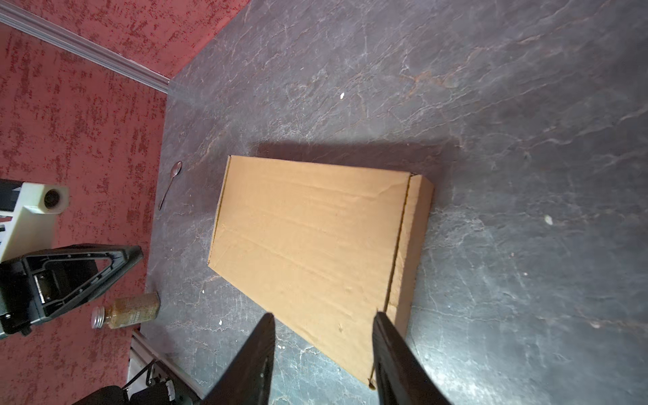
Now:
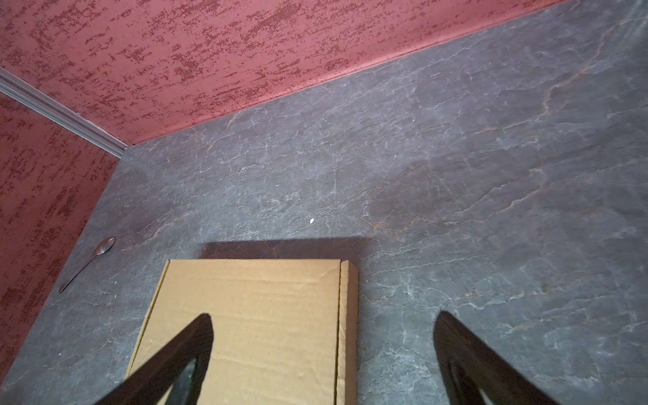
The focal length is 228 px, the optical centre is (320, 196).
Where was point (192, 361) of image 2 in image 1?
on the gripper
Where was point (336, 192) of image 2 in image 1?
[367, 52]
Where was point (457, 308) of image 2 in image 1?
[529, 149]
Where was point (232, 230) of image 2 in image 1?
[267, 129]
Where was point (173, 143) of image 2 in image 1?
[202, 61]
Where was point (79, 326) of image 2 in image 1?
[176, 230]
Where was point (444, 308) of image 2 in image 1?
[509, 153]
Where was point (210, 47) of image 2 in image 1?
out of view
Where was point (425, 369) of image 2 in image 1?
[479, 222]
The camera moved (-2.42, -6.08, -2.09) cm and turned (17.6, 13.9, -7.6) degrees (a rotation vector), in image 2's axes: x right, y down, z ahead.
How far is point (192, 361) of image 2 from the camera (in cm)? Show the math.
In image 1: it moves with the camera, so can't triangulate
Estimated depth ~ 8.1 cm
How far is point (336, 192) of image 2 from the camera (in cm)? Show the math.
In image 1: (367, 52)
Lens distortion: small, but non-square pixels can throw off triangulation
Estimated depth ~ 34.3 cm
